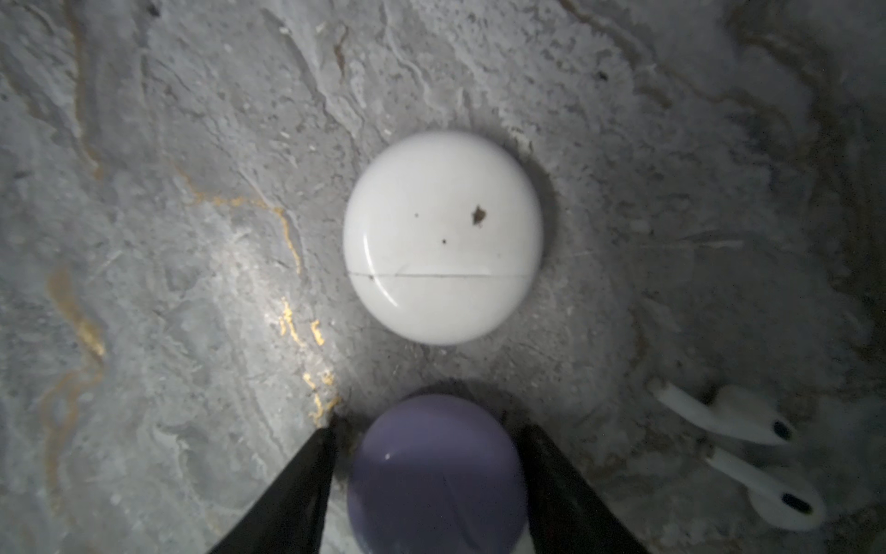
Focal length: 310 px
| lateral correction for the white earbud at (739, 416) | right |
